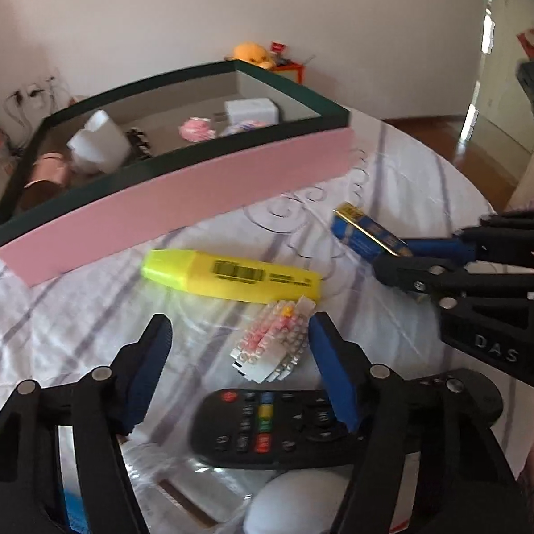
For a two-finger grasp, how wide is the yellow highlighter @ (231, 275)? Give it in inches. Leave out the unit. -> 1.0
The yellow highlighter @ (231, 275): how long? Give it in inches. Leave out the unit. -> 4.1
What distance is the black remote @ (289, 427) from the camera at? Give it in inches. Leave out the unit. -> 3.5
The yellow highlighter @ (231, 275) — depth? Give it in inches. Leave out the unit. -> 5.9
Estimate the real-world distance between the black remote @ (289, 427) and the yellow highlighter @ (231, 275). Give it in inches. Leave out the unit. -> 3.3
